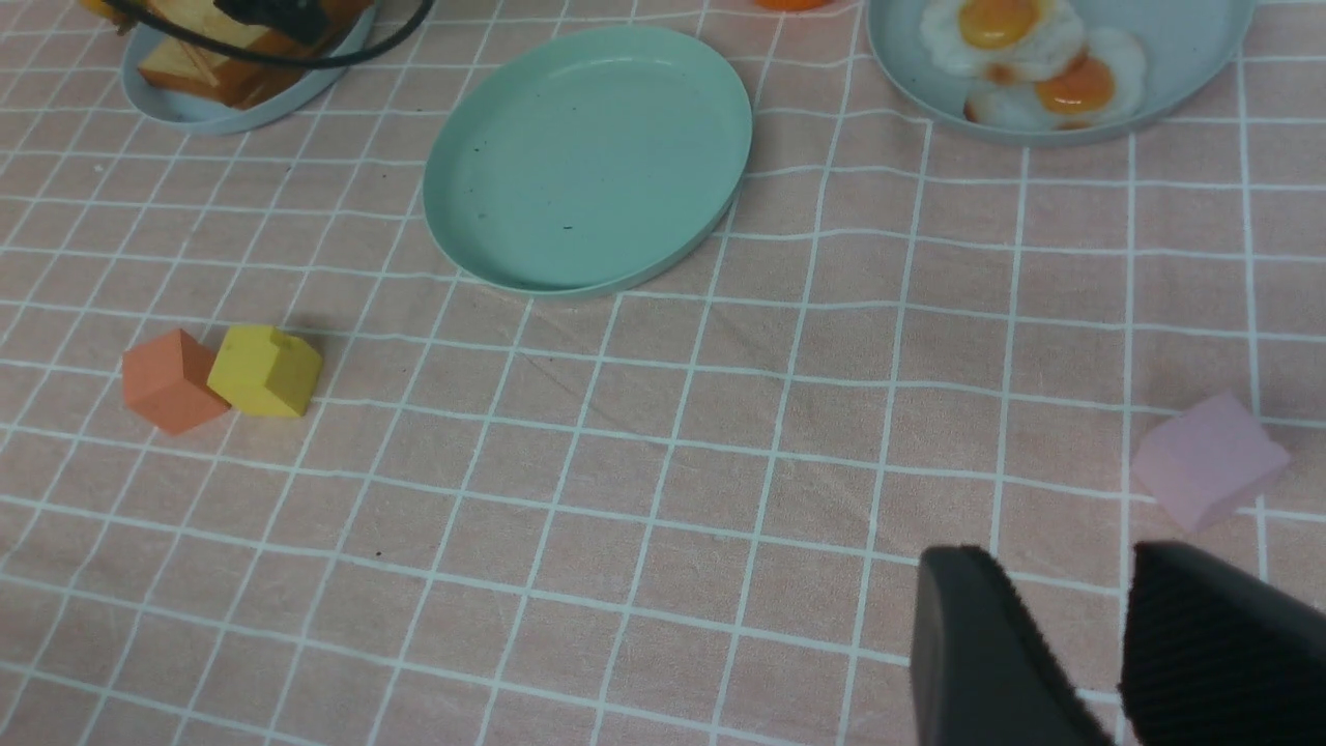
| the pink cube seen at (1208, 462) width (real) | 4.5 cm |
